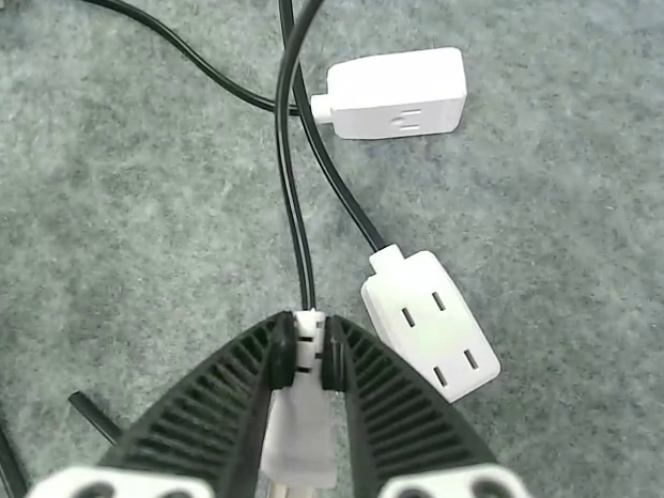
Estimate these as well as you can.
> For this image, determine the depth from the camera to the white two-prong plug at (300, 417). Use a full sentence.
Looking through the camera, the white two-prong plug at (300, 417) is about 12.8 cm away.
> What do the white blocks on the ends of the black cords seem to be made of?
They seem to be made of hard plastic.
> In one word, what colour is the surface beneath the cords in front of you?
Grey
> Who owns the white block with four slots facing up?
I can't tell from the photo.
